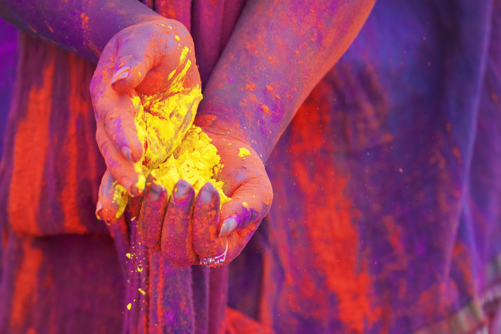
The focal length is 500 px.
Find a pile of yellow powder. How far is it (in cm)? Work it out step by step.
Pixel: (173, 139)
Edges: (170, 194), (185, 46)
Size in pixels = √((185 - 170)² + (194 - 46)²) = 149 px
True size ≈ 11.5 cm
Depth = focal length × true size / size in pixels = 500 × 11.5 / 149 = 38.6 cm
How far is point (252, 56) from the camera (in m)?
0.485
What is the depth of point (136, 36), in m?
0.353
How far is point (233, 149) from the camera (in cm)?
42.1
